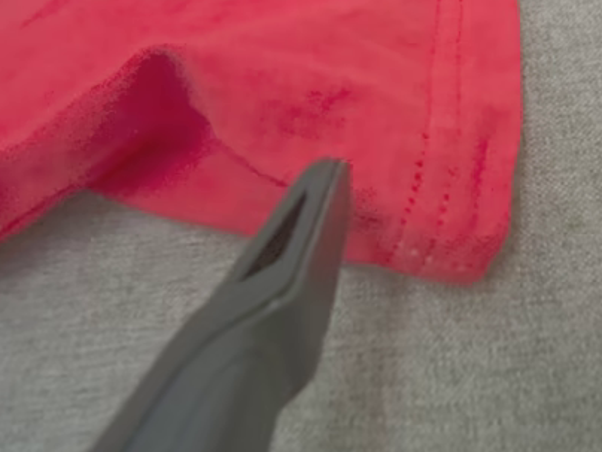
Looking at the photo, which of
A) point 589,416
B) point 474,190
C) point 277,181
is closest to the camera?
point 589,416

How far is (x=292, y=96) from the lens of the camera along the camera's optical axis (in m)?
0.153

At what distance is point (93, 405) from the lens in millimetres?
142

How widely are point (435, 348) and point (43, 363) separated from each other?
7.3 centimetres

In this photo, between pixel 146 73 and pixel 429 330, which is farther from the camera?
pixel 146 73

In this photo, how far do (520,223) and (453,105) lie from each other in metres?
0.030

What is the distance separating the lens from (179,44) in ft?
0.522

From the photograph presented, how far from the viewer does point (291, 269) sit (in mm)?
95

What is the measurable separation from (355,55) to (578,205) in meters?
0.060

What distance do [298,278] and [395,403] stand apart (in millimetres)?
37

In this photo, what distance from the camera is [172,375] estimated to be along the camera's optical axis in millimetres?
82

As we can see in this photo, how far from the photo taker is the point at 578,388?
0.359 feet

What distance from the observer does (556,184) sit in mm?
131

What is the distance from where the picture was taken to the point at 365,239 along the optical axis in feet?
0.442

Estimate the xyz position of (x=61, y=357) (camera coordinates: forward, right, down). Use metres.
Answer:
(0.151, -0.041, 0.023)

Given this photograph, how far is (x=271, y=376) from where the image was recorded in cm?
9.0

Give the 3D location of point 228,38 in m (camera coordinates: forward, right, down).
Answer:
(0.167, -0.015, -0.041)

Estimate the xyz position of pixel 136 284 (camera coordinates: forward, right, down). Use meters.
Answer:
(0.155, -0.030, 0.011)

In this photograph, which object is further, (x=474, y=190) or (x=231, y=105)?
(x=231, y=105)

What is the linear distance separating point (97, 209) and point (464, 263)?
84mm

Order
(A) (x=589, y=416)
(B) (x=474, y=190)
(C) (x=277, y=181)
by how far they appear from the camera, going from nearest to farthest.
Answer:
(A) (x=589, y=416) → (B) (x=474, y=190) → (C) (x=277, y=181)

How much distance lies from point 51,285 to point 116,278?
0.044 ft

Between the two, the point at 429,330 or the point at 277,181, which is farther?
the point at 277,181
